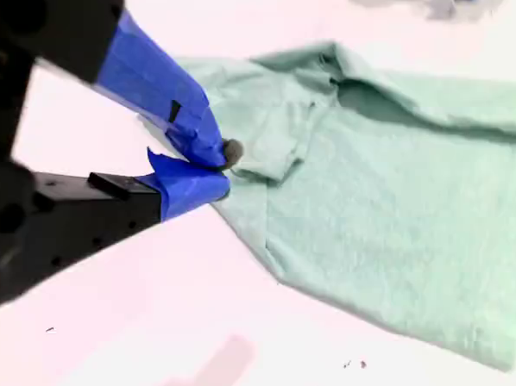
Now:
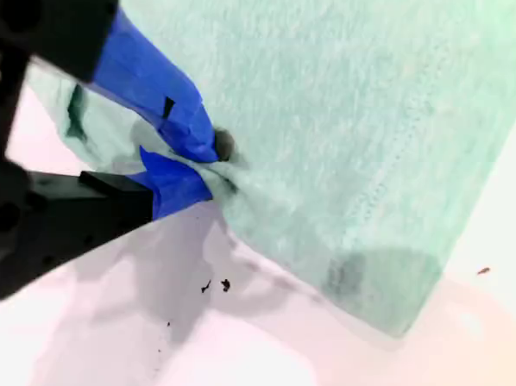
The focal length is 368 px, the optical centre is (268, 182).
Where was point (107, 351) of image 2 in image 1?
[228, 383]
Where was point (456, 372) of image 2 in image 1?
out of view
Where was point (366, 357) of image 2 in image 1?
[467, 384]
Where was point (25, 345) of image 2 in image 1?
[138, 378]
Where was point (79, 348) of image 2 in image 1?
[199, 380]
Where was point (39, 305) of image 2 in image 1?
[157, 341]
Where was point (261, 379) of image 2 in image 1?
out of view
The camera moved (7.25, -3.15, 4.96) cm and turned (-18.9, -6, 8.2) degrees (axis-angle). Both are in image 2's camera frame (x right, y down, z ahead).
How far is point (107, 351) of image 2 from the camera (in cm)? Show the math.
Match in image 1: (228, 383)
Lens distortion: too large to triangulate
Depth by eye ≈ 14.4 cm
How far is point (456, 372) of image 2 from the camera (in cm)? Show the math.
Match in image 1: out of view, so can't triangulate
Depth by eye ≈ 9.6 cm
